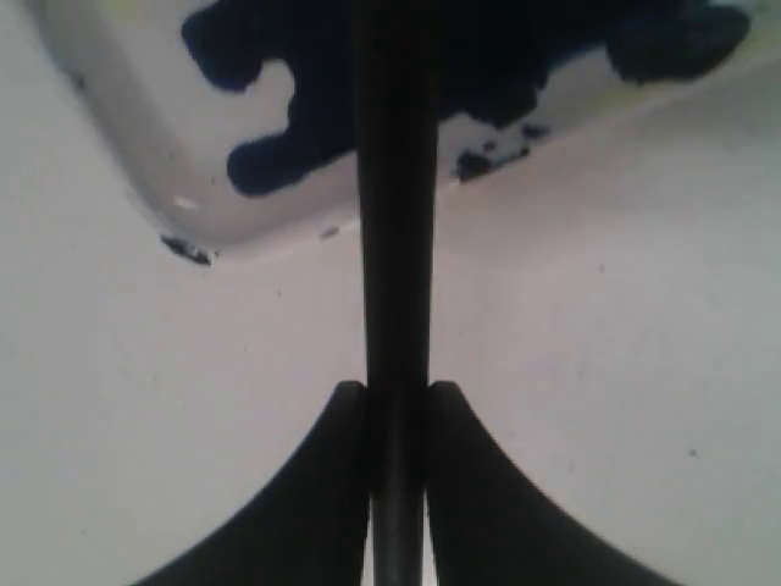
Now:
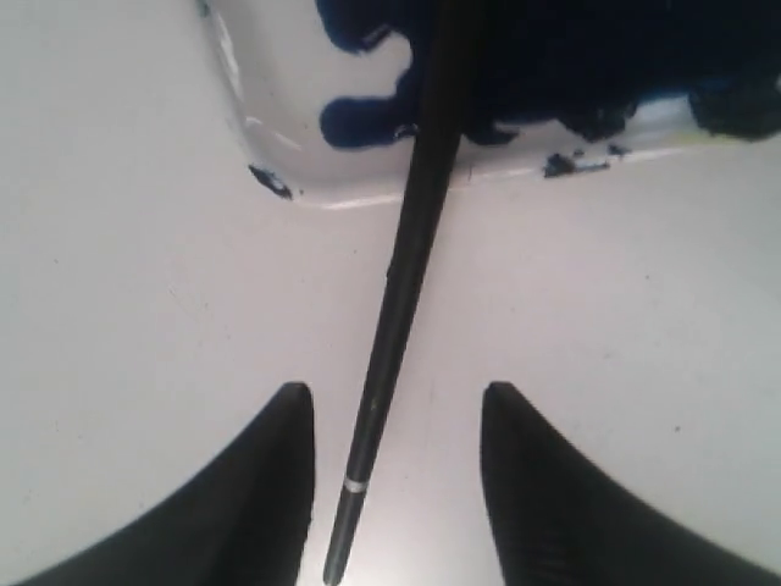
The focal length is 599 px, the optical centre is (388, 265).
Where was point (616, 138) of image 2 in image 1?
[530, 117]
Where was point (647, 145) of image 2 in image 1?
[568, 117]
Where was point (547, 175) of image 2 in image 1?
[462, 179]
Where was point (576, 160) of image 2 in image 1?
[489, 154]
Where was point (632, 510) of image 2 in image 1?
on the gripper
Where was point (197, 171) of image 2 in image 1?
[128, 255]
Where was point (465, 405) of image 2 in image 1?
hidden
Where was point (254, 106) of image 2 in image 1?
[155, 173]
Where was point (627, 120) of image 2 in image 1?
[539, 92]
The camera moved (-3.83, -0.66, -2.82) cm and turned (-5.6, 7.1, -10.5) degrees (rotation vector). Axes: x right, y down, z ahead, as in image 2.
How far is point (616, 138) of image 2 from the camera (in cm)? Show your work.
Match in image 1: (530, 117)
Lens distortion: small
Corrected for the turn = (530, 117) rotated by (5.6, -7.1, 10.5) degrees = (486, 80)
Disparity in x = 486 - 616 = -130 px
Pixels from centre = 486 - 388 = 98 px
Depth = (focal length × move right - pixels from centre × move ahead) / disparity = (599 × (-3.83) - 98 × (-2.82)) / (-130) = (-2294.17 - (-276.36)) / (-130) = -2017.81 / (-130) = 15.5 cm
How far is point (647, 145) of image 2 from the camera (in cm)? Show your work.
Match in image 1: (568, 117)
Lens distortion: small
Corrected for the turn = (568, 117) rotated by (5.6, -7.1, 10.5) degrees = (522, 88)
Disparity in x = 522 - 647 = -125 px
Pixels from centre = 522 - 388 = 134 px
Depth = (focal length × move right - pixels from centre × move ahead) / disparity = (599 × (-3.83) - 134 × (-2.82)) / (-125) = (-2294.17 - (-377.88)) / (-125) = -1916.29 / (-125) = 15.3 cm
